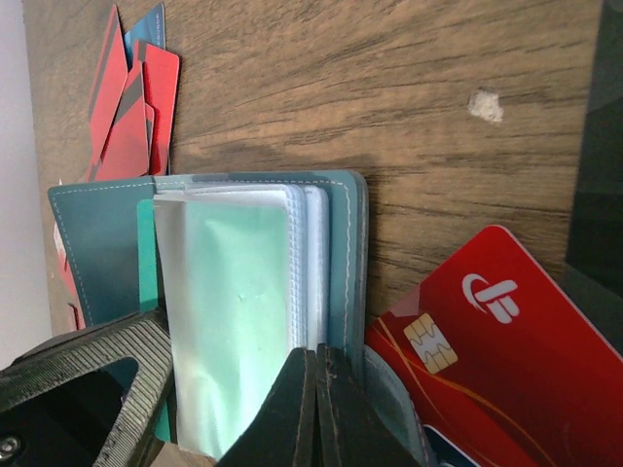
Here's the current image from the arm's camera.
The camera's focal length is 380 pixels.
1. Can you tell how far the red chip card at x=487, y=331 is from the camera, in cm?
7.0
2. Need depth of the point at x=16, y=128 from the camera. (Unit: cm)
52.4
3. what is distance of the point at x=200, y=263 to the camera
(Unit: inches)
4.5
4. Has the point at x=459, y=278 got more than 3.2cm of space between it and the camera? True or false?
true
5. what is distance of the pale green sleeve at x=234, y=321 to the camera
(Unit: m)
0.108
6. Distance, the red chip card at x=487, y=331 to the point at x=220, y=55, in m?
0.121
